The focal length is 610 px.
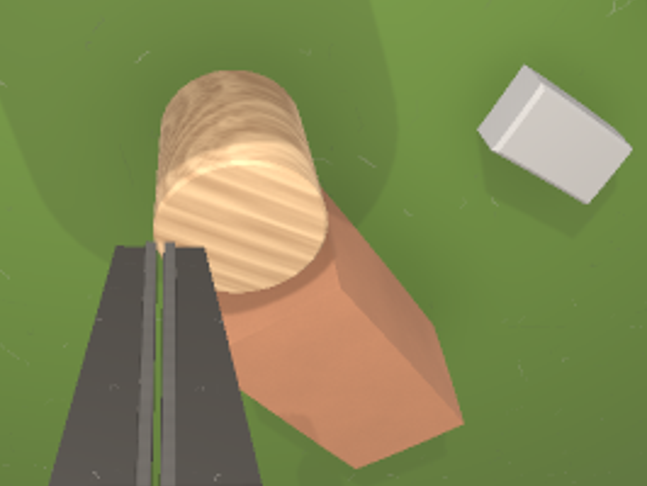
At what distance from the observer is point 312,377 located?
0.188 meters

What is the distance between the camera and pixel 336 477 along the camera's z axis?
0.354 meters

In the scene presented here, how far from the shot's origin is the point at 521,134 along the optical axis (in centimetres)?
18.2

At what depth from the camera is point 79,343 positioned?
23.6cm

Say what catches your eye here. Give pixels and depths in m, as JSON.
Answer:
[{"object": "block", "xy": [344, 353], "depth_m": 0.182}, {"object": "cylinder", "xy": [239, 181], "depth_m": 0.135}]

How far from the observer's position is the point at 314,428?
211 millimetres

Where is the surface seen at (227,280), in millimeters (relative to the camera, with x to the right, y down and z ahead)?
(-25, 10, 156)

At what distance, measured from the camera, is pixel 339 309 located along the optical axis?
0.168 m

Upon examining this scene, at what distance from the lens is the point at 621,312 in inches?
11.33

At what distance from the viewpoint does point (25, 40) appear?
0.480ft
